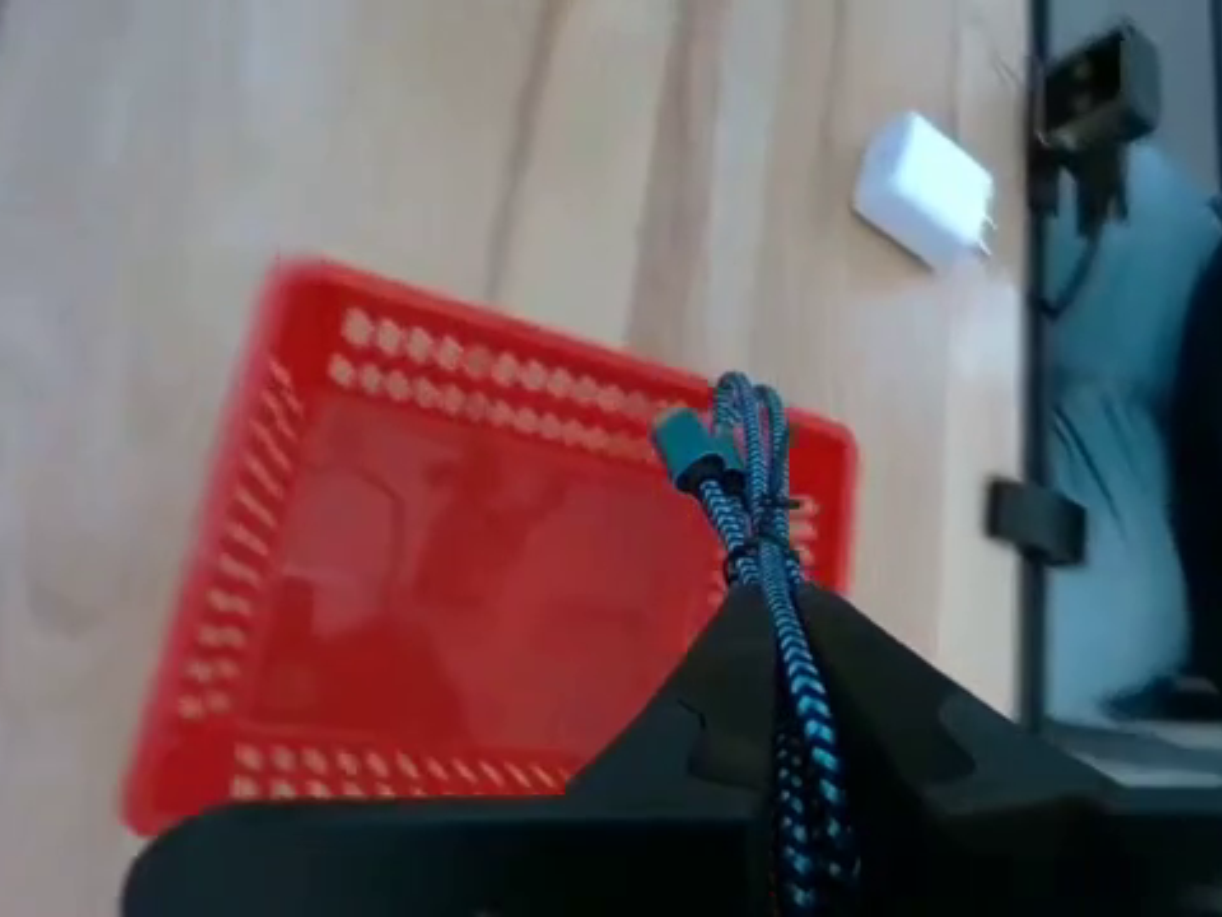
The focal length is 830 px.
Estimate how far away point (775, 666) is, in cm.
8.2
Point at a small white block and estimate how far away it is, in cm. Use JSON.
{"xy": [922, 199], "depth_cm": 30.6}
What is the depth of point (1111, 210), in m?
0.35
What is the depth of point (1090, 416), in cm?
66.3
